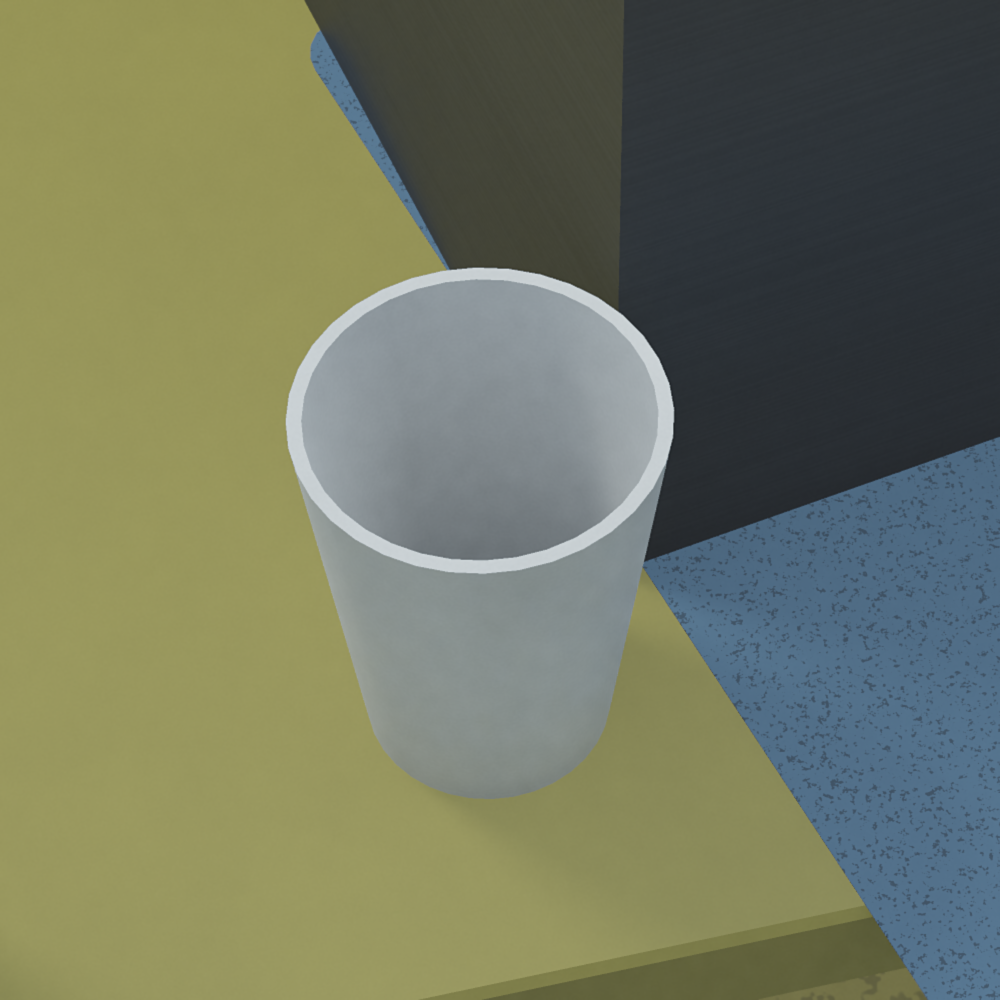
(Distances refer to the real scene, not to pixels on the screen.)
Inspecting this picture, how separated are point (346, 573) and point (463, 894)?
87 millimetres

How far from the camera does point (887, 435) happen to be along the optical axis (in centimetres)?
79.5

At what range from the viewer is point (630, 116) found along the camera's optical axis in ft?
2.21

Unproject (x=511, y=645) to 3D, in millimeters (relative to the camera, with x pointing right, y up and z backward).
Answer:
(2, -29, -698)

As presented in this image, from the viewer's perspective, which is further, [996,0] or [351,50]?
[351,50]

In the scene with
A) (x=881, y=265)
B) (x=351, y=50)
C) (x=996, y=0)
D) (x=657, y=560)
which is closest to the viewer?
(x=996, y=0)

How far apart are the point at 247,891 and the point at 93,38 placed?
0.26m

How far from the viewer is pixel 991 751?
0.76 meters

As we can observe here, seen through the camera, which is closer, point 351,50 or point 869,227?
point 869,227

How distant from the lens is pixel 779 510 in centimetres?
80.1

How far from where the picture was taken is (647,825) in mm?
754

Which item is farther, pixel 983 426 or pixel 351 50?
pixel 351 50

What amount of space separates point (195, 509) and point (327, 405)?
102mm

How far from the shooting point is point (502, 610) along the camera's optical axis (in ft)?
2.25

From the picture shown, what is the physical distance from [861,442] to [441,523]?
0.327 feet

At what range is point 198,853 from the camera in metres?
0.75

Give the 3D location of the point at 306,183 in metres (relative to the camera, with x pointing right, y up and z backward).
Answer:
(-0.047, 0.078, -0.865)

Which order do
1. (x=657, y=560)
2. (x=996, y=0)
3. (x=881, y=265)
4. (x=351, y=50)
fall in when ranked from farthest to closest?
(x=351, y=50), (x=657, y=560), (x=881, y=265), (x=996, y=0)

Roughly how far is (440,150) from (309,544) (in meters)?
0.10

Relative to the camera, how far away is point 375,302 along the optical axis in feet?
2.34

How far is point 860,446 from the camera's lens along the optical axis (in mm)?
794

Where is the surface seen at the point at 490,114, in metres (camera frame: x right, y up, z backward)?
(-0.002, 0.084, -0.764)

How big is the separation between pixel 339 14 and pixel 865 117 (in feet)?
0.67
